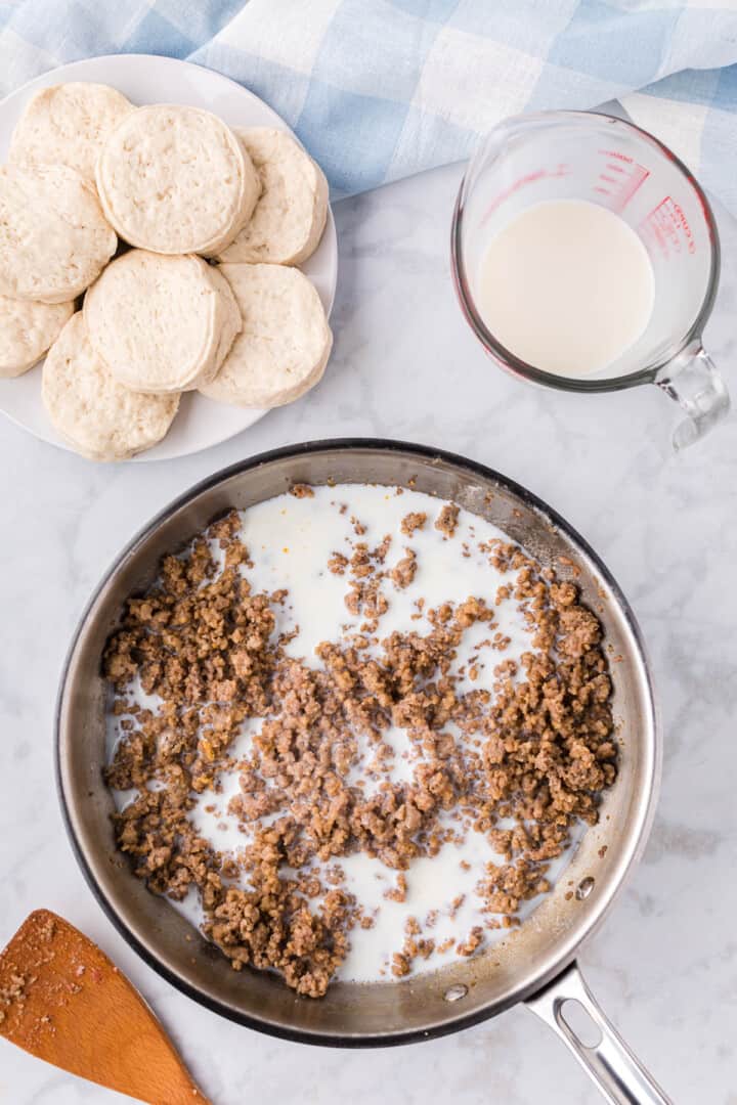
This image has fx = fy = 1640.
check: width of the milk poured in skillet @ column 328, row 618 < 46 centimeters?
Yes
Could you tell me whether the glass measuring cup @ column 643, row 208 would fit into a gap 5.1 centimeters wide?
No
Wider than 15 centimeters? I mean the raw biscuit dough round @ column 176, row 180.
No
Depth to the raw biscuit dough round @ column 176, row 180, please. Use a full sentence.
The distance from the camera to the raw biscuit dough round @ column 176, row 180 comes out to 74.2 centimeters.
Hey, how wide's the milk in measuring cup @ column 566, row 286? Use a full sentence.
In reality, the milk in measuring cup @ column 566, row 286 is 7.9 centimeters wide.
Judging by the image, how wide do you think the crumbled sausage in pan @ column 324, row 732 is? Use a full sentence.
For the crumbled sausage in pan @ column 324, row 732, the width is 24.2 centimeters.
